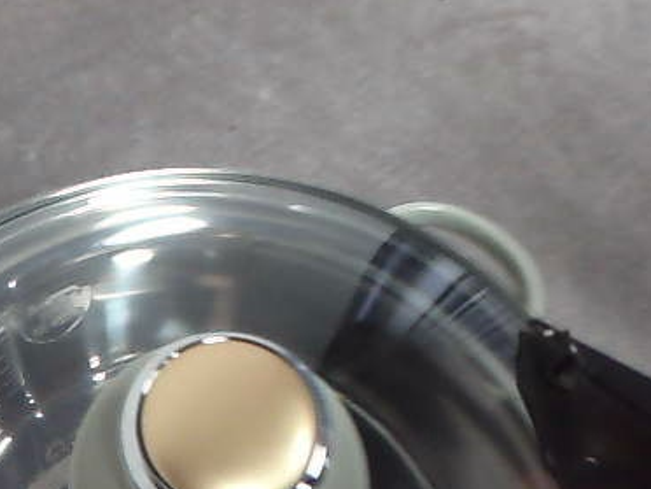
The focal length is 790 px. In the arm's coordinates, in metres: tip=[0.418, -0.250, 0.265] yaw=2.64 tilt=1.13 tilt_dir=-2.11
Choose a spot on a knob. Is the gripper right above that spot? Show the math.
Knob: at (226, 425)
Spot straight below the gripper: (239, 481)
Gap right in the picture: about -0.003 m
Gap up in the picture: about 0.012 m
Picture right, in the arm's axes = (cos(yaw), sin(yaw)) = (cos(2.64), sin(2.64)) = (-0.877, 0.481)
Picture up, in the arm's axes = (-sin(yaw), cos(yaw)) = (-0.481, -0.877)
Move = gap right * picture right + gap up * picture up = -0.003 * (-0.877, 0.481) + 0.012 * (-0.481, -0.877) = (-0.003, -0.012) m
Target = tip + move = (0.418, -0.250) + (-0.003, -0.012) = (0.415, -0.262) m
Length of the move = sqrt((-0.003)^2 + (-0.012)^2) = 0.012 m
Lined up (within 0.02 m)? 0.012 < 0.02, so yes
